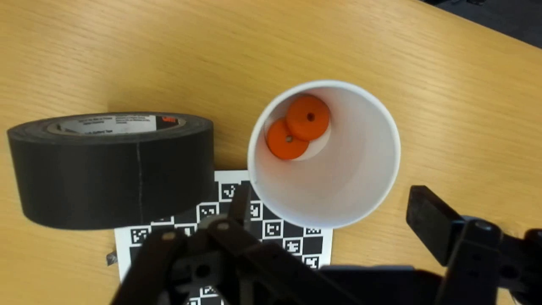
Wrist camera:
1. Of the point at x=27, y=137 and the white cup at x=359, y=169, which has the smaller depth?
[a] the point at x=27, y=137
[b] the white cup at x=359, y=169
a
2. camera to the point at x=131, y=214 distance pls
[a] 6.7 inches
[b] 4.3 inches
a
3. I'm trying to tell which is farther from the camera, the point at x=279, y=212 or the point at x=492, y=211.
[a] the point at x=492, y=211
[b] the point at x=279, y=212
a
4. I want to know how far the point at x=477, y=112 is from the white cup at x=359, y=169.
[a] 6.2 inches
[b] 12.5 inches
a
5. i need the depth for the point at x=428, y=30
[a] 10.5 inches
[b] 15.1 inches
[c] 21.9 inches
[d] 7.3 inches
a
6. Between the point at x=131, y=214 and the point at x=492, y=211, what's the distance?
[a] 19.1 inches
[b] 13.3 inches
b
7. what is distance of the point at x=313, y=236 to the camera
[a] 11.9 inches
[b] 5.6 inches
a
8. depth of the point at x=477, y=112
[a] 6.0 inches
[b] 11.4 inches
b
